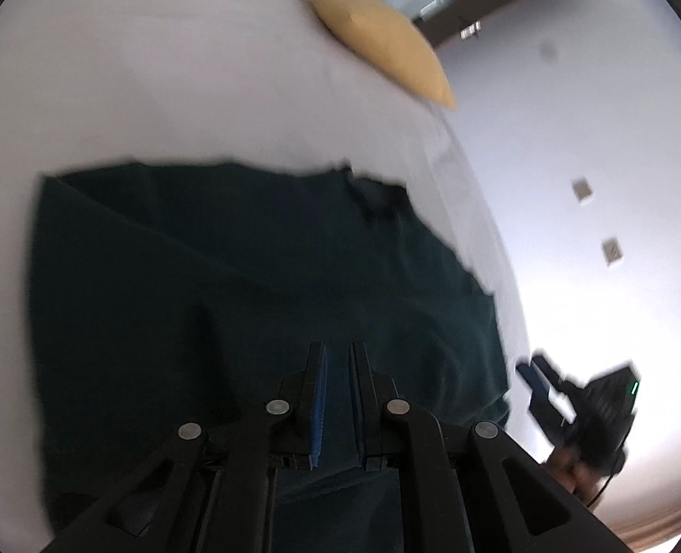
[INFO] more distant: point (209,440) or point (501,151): point (501,151)
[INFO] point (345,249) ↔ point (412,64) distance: 0.7 meters
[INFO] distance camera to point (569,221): 1.3 meters
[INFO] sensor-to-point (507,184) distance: 1.6 meters
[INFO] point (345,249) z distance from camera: 0.3 meters
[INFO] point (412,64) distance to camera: 0.7 meters
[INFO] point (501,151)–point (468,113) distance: 0.5 meters
